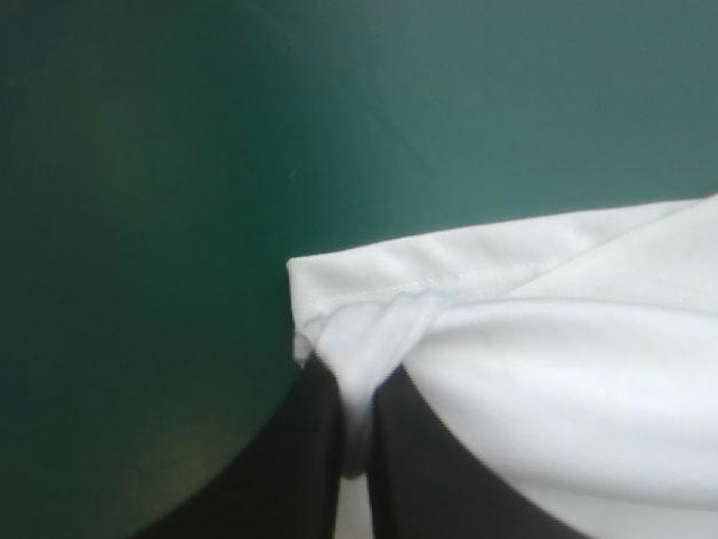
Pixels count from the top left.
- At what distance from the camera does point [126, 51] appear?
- about 19.9 cm
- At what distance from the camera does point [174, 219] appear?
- about 18.8 cm
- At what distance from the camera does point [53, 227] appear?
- about 19.4 cm
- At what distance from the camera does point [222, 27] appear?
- about 19.5 cm
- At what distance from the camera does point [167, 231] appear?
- about 18.8 cm
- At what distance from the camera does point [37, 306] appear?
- about 19.1 cm
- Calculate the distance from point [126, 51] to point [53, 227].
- about 6.7 cm
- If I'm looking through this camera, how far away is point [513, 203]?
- about 17.3 cm
